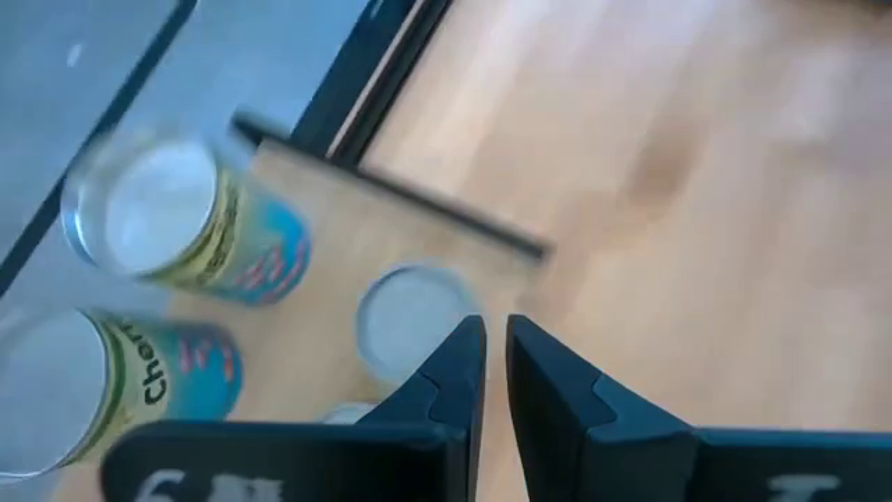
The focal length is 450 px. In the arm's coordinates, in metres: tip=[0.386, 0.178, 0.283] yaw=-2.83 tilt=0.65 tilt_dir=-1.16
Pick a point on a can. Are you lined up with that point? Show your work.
Can: at (174, 222)
Going straight down, the gripper lands at: (489, 379)
Gap right in the picture ≈ -0.127 m
Gap up in the picture ≈ 0.053 m
Picture right, in the arm's axes = (cos(yaw), sin(yaw)) = (cos(-2.83), sin(-2.83)) = (-0.952, -0.307)
Picture up, in the arm's axes = (-sin(yaw), cos(yaw)) = (0.307, -0.952)
Move = gap right × picture right + gap up × picture up = -0.127 × (-0.952, -0.307) + 0.053 × (0.307, -0.952) = (0.137, -0.011) m
New position = tip + move = (0.386, 0.178) + (0.137, -0.011) = (0.523, 0.167) m
Distance to move = √(0.137² + (-0.011)²) = 0.137 m
Lined up (within 0.02 m)? 0.137 ≥ 0.02, so no
